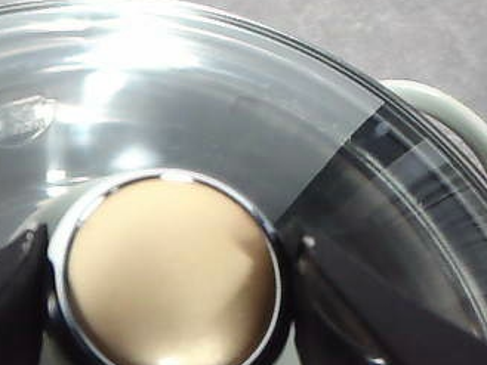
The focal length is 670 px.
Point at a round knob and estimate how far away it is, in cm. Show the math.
Position in the image: (170, 260)
Edge pixels: (98, 205), (249, 357)
Apparent span = sqrt((249 - 98)^2 + (357 - 205)^2) = 214 px
Physical span ≈ 3.7 cm
Distance = focal length * physical span / apparent span = 670 * 3.7 / 214 = 11.6 cm
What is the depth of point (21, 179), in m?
0.239
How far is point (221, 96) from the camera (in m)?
0.233
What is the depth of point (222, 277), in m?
0.118
